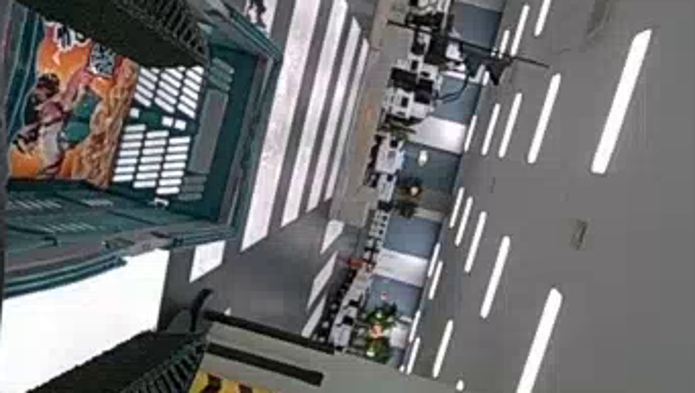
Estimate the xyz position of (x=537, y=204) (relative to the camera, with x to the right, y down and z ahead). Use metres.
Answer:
(2.408, 0.103, 5.462)

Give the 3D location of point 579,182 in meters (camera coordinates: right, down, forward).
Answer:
(2.321, -0.144, 4.264)

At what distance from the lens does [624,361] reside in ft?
8.88

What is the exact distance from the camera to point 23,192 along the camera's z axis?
14.56 inches

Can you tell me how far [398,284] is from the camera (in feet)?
50.80

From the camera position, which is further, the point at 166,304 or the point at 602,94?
the point at 602,94

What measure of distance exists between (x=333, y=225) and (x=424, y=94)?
13.132 feet

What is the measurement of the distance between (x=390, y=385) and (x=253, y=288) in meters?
1.57

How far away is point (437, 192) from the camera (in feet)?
49.34

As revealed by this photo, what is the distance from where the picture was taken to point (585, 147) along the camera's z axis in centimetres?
434.7

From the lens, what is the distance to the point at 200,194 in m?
0.47

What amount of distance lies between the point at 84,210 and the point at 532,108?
760.4cm

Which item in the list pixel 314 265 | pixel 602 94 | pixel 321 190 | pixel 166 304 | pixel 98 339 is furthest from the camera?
pixel 314 265

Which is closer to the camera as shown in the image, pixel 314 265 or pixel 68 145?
pixel 68 145

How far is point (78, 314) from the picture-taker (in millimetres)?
518

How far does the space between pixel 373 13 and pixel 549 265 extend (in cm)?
391.1

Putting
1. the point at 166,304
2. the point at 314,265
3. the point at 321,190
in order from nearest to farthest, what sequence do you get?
1. the point at 166,304
2. the point at 321,190
3. the point at 314,265

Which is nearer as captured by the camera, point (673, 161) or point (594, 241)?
point (673, 161)

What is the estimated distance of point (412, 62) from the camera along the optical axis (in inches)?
357.83

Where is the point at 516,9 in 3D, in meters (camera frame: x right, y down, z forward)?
(4.522, -5.019, 11.518)

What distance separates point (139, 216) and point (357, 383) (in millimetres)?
2767

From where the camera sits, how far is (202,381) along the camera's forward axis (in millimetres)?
2498

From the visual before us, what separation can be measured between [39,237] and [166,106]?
235mm
